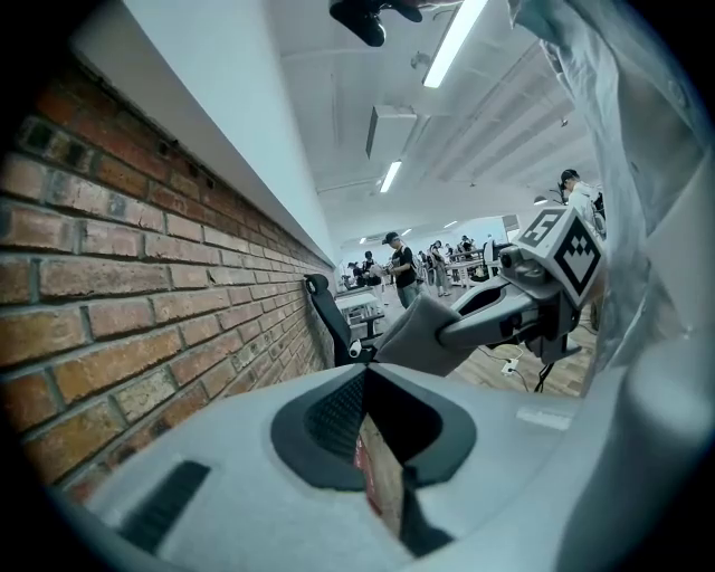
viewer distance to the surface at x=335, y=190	3.3 m
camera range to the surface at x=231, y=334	0.4 m
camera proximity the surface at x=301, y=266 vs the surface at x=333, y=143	The surface at x=301, y=266
